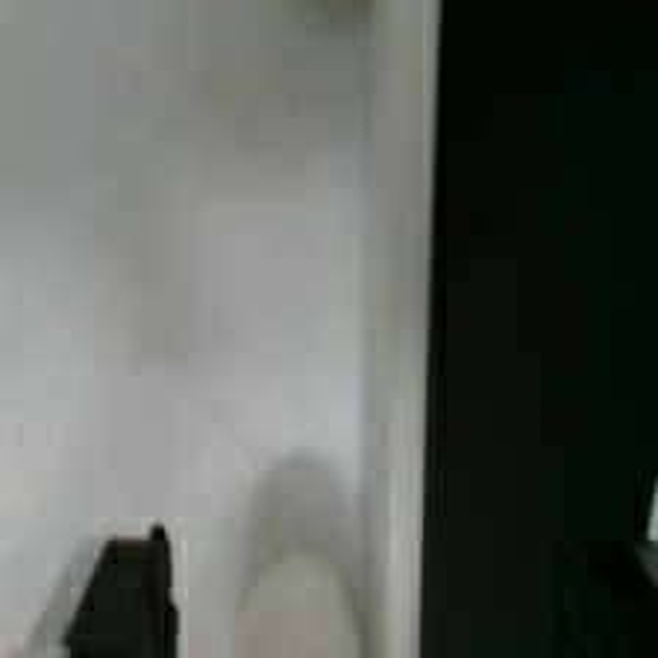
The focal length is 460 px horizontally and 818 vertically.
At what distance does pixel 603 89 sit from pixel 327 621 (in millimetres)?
96

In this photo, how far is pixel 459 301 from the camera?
5.14 inches

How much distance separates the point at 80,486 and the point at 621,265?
13.9 centimetres

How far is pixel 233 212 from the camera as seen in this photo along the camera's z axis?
102mm

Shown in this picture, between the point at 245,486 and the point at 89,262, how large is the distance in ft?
0.15

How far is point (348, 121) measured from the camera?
10.2 centimetres

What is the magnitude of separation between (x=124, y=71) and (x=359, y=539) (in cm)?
8.1

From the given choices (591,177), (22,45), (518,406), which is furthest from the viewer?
(518,406)

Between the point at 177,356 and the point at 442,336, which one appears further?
the point at 442,336

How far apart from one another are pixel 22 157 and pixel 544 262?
129 mm

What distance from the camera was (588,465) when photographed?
14.7cm

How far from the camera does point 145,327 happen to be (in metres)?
0.10

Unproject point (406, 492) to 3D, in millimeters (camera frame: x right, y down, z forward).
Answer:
(15, 19, 95)

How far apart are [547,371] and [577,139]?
4.3 centimetres

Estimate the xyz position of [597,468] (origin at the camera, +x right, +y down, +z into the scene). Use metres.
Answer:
(0.083, 0.026, 0.147)

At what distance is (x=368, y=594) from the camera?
0.12m

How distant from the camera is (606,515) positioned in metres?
0.15

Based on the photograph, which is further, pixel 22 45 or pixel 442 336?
pixel 442 336

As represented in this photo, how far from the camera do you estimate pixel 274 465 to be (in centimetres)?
11.3

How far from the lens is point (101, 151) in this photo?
9.6cm

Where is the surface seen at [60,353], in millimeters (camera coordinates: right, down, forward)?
(-60, 4, 102)

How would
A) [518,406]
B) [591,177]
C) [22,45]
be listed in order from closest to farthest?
[22,45] < [591,177] < [518,406]
